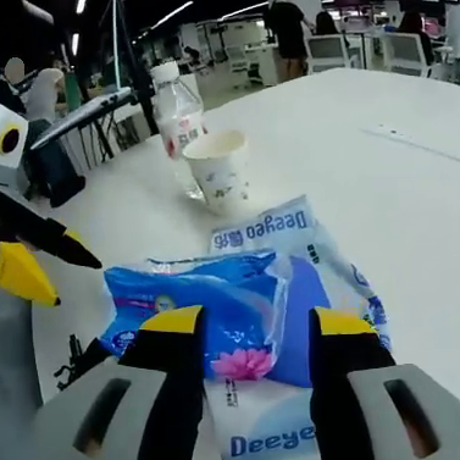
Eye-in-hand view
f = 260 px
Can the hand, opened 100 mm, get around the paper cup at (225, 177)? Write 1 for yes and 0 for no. 1
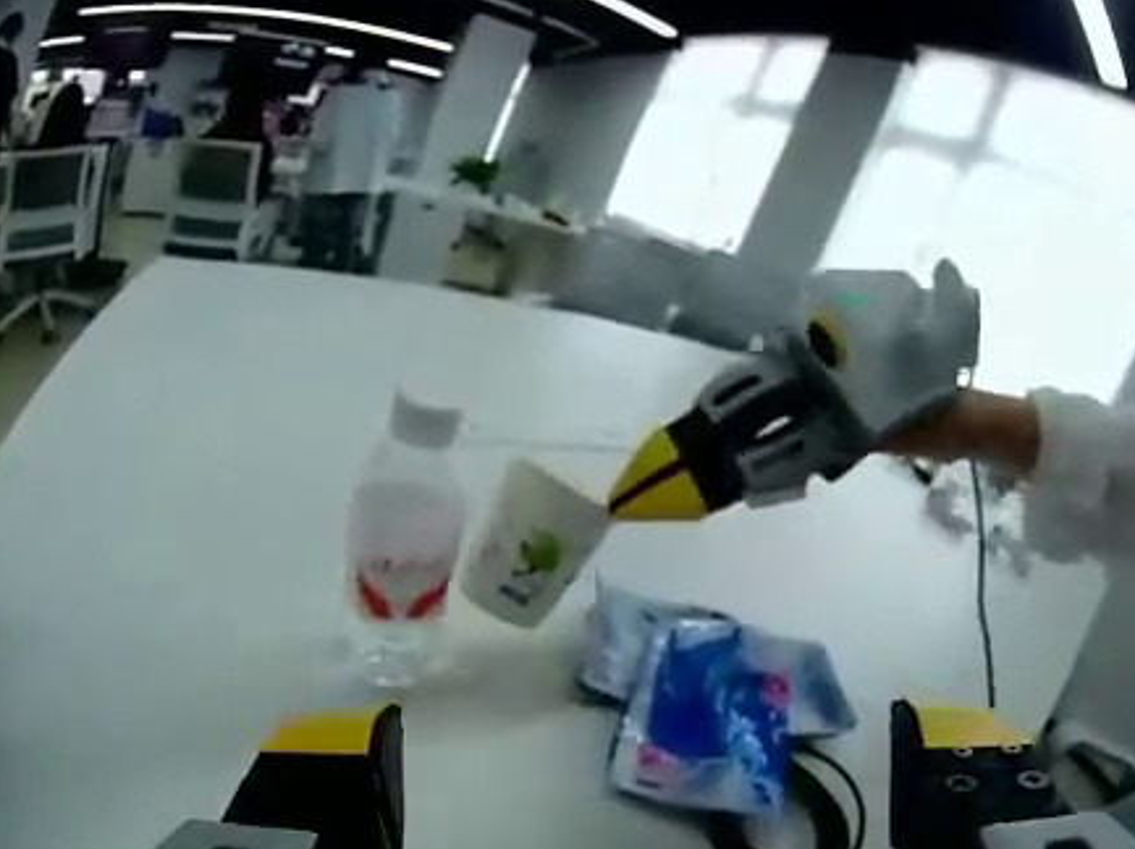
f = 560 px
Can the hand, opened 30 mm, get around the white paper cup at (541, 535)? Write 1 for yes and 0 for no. 0
